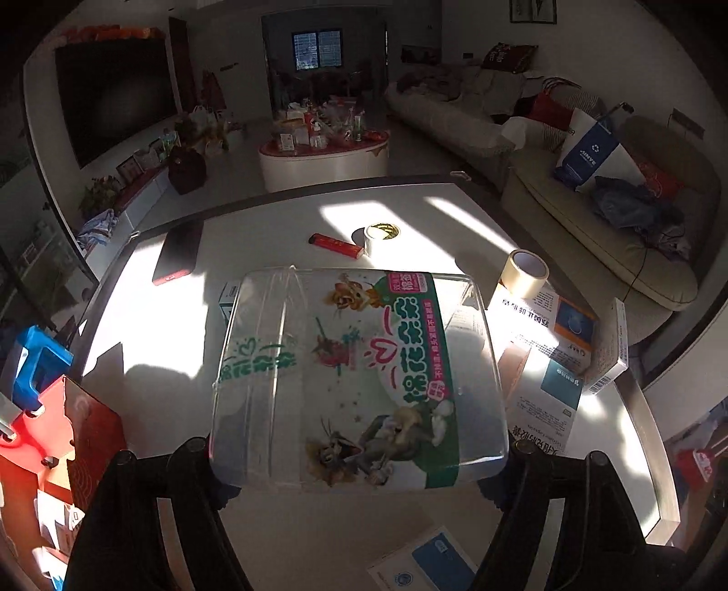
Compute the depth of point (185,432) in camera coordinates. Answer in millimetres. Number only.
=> 209
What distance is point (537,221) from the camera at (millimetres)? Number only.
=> 912
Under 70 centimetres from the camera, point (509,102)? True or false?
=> False
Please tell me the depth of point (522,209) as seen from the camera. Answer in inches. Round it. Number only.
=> 39
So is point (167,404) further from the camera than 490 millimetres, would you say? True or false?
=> False
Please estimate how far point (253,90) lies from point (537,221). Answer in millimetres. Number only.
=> 4992
